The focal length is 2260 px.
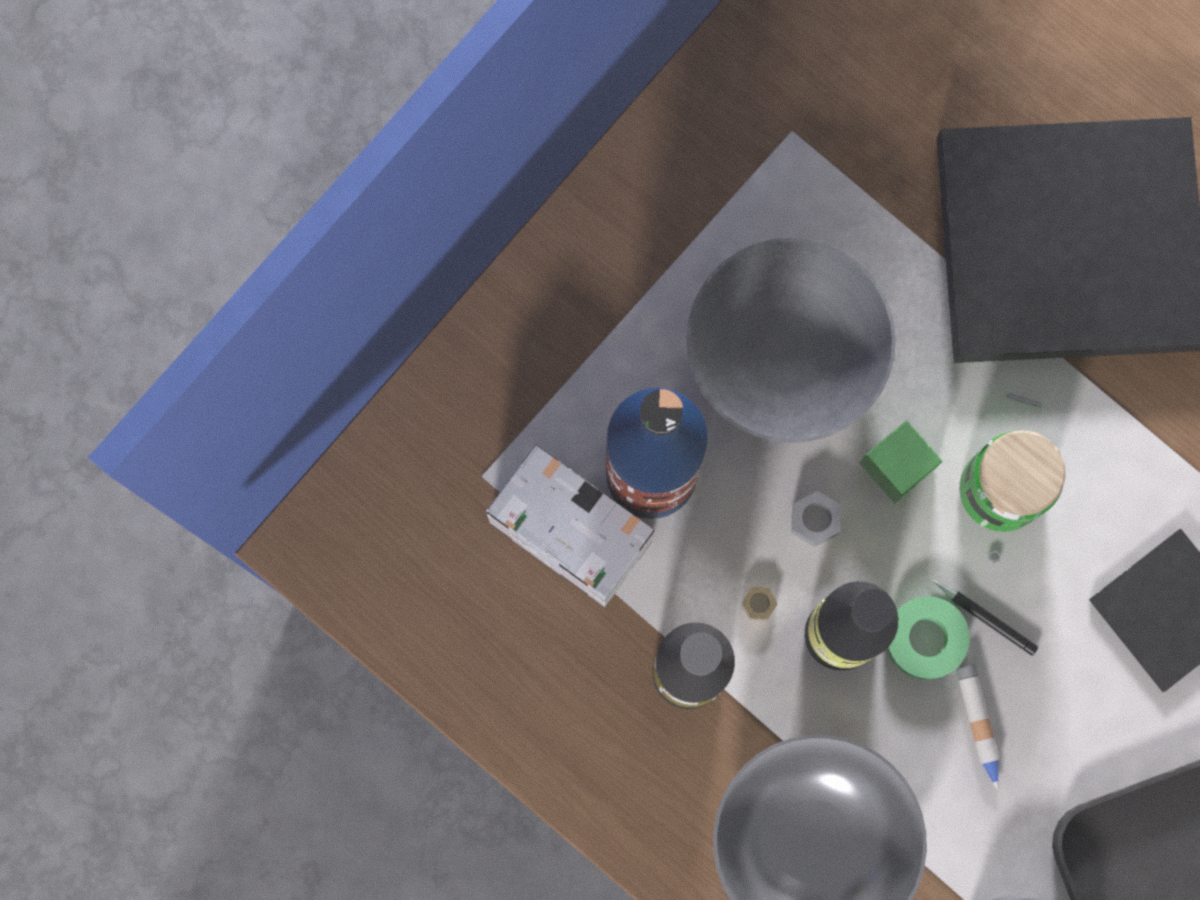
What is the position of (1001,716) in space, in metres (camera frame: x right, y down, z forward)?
(0.329, 0.219, 1.853)

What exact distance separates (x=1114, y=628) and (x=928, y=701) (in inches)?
6.46

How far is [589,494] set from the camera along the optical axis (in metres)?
1.800

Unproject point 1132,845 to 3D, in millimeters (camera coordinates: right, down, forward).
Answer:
(432, 321, 1834)

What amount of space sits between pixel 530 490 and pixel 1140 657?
1.704 ft

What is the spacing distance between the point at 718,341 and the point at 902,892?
473 mm

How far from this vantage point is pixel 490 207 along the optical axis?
1974mm

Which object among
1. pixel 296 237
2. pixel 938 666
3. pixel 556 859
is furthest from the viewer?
pixel 556 859

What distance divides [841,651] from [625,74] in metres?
0.618

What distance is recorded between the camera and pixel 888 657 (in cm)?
186.1

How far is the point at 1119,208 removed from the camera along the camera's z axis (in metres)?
1.893

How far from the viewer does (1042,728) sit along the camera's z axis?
1.851 metres

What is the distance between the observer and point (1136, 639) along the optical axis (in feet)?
6.081

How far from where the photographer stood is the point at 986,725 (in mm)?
1836

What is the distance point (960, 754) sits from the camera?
6.063ft

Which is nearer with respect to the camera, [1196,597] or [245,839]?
[1196,597]

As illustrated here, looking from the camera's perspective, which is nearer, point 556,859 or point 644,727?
point 644,727
